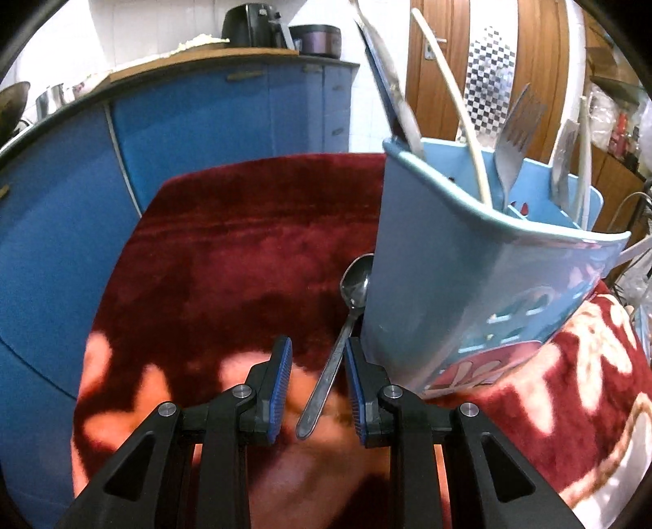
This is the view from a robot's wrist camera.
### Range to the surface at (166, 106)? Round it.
33 cm

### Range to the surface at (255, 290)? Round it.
16 cm

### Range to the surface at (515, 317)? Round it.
7 cm

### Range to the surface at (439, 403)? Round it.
11 cm

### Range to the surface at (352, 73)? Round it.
100 cm

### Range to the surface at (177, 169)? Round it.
43 cm

